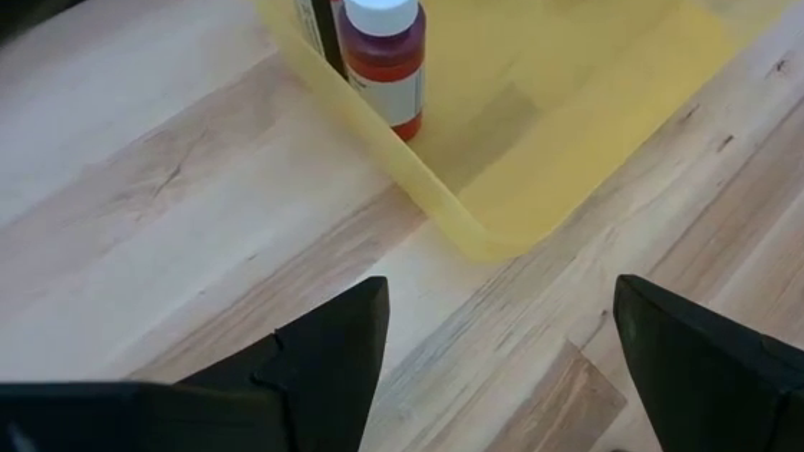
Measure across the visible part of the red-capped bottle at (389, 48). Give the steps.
Real size ≈ 3.1 cm
Edges: (342, 48), (424, 48)
Size in the image = 424 - 342 = 82 px
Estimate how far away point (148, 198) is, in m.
0.23
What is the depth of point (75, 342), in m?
0.20
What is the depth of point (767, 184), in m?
0.27
